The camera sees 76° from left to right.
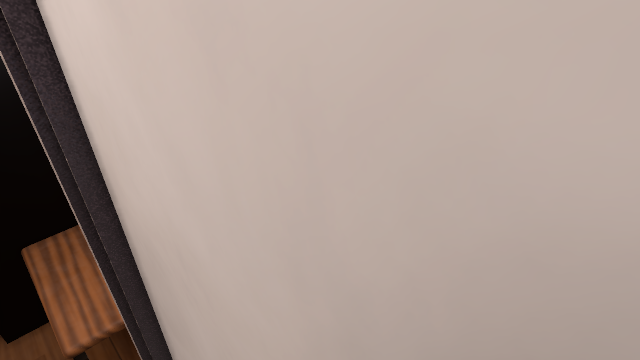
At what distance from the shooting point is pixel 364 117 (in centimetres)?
15.3

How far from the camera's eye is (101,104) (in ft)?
1.599

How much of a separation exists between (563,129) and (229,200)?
0.757 feet

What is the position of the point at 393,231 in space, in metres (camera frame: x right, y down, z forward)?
(0.030, 0.021, 0.167)

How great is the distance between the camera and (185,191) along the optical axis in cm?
36.7

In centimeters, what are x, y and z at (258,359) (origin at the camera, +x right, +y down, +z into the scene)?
(-6.1, 17.8, 40.6)

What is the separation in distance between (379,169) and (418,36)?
0.054 m

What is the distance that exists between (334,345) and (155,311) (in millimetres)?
773

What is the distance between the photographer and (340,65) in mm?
152

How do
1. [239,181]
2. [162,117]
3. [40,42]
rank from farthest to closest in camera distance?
[40,42]
[162,117]
[239,181]

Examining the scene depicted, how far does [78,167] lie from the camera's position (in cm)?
67.0

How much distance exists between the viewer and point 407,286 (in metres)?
0.175

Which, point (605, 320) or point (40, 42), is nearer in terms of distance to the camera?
point (605, 320)

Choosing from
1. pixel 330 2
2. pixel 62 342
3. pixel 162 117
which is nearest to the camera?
pixel 330 2

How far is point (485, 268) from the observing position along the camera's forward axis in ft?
0.452

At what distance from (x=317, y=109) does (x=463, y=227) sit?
7.6 centimetres

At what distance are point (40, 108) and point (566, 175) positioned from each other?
0.699 m

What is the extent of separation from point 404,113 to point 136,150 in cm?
38.4

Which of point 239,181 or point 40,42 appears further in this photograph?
point 40,42

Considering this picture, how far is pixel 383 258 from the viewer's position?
18.0 cm

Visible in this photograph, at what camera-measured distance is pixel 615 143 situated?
0.094 meters

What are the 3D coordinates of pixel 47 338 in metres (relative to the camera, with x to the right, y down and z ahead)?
(-1.328, 0.773, 1.997)

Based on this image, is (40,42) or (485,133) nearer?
(485,133)
